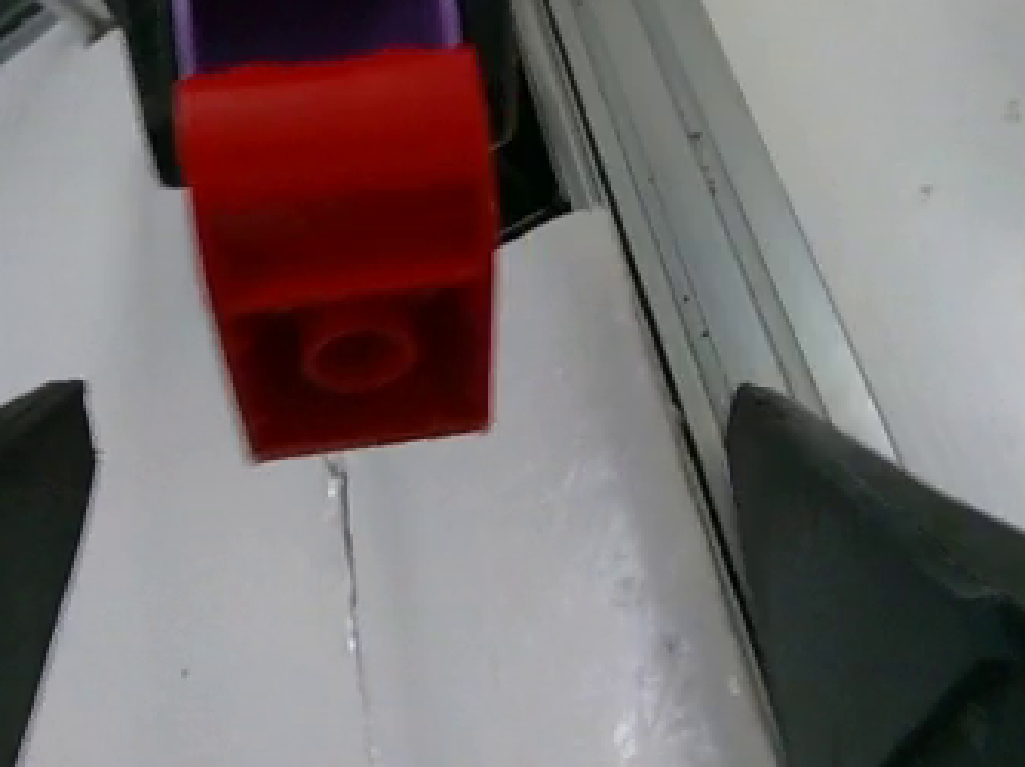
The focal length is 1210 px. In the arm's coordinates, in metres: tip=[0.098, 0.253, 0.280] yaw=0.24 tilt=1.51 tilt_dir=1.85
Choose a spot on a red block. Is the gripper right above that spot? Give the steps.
Red block: at (342, 173)
Spot straight below the gripper: (406, 409)
Gap right in the image ≈ 0.015 m (measured parallel to the ground, though from here the point appears left of the landing spot)
Gap up in the image ≈ 0.009 m
Image right, in the arm's axes = (cos(yaw), sin(yaw)) = (cos(0.24), sin(0.24)) = (0.971, 0.238)
Image up, in the arm's axes = (-sin(yaw), cos(yaw)) = (-0.238, 0.971)
Move = gap right × image right + gap up × image up = 0.015 × (0.971, 0.238) + 0.009 × (-0.238, 0.971) = (0.012, 0.012) m
New position = tip + move = (0.098, 0.253) + (0.012, 0.012) = (0.110, 0.265) m
Length of the move = √(0.012² + 0.012²) = 0.017 m
Lined up (within 0.02 m)? 0.017 < 0.02, so yes
